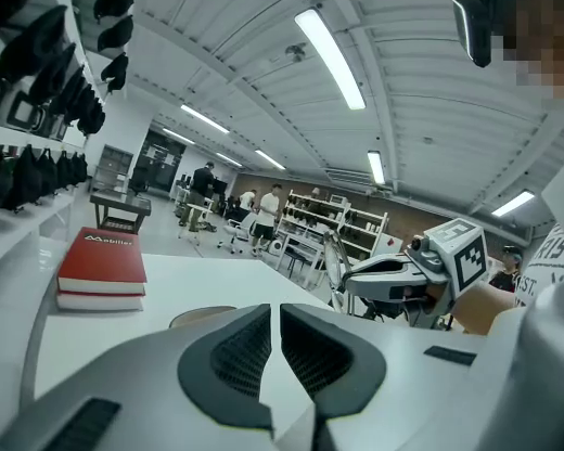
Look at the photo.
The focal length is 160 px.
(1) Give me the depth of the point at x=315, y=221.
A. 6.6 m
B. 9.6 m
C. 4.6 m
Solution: C
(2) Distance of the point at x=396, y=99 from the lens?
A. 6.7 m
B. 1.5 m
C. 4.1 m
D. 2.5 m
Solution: B
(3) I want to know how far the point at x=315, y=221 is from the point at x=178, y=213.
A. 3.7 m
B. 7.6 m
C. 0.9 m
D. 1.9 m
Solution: A
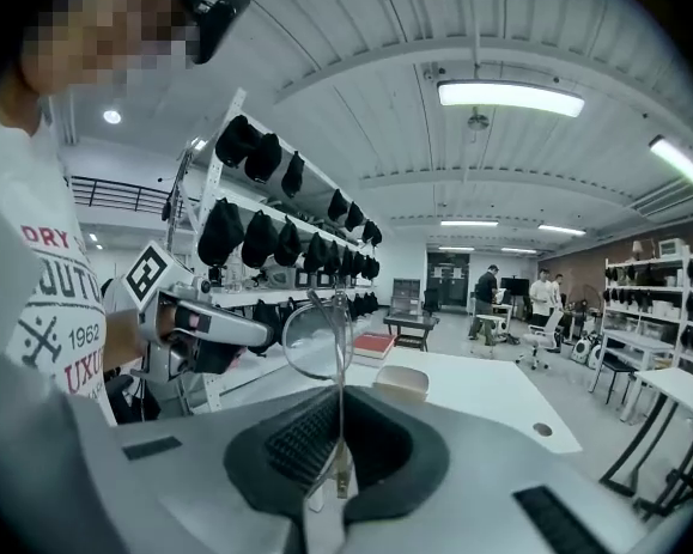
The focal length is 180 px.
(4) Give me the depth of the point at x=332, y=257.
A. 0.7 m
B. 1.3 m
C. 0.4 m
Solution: B
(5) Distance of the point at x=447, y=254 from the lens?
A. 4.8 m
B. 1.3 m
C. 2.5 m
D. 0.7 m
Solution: A
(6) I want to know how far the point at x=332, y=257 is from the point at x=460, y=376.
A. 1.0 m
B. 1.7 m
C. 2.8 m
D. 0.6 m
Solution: A
